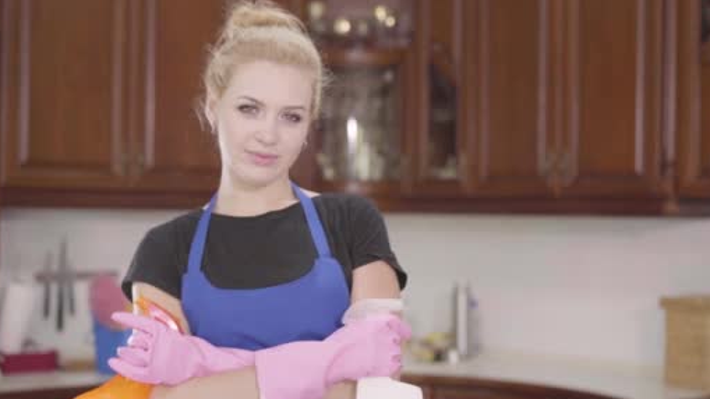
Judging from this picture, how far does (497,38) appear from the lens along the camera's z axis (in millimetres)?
3223

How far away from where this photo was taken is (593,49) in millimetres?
2996

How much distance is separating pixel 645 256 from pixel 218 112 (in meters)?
2.16

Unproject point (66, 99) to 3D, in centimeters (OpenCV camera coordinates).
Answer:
(-89, -31, 310)

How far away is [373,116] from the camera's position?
3.51 metres

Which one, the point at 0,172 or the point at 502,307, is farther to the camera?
the point at 502,307

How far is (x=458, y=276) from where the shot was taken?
12.2ft

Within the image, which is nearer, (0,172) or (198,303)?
(198,303)

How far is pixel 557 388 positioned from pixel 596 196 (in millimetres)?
581

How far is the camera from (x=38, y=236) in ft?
11.1

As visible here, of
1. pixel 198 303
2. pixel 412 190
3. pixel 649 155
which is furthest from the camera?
pixel 412 190

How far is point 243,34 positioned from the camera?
1.42 m

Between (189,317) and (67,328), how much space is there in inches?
86.3

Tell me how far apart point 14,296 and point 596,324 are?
1.89 m

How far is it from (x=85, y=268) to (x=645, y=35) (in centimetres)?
198

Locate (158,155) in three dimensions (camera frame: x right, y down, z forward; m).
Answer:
(-0.63, -0.14, 3.21)

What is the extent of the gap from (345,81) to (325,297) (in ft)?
7.26

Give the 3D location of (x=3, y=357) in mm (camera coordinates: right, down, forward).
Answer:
(-1074, 484, 3055)

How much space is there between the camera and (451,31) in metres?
3.34

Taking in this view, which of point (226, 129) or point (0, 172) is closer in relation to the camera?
point (226, 129)

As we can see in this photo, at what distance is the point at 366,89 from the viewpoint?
352 cm

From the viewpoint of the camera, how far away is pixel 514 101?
3176 mm

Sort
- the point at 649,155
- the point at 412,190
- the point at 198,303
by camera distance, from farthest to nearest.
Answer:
the point at 412,190 > the point at 649,155 > the point at 198,303
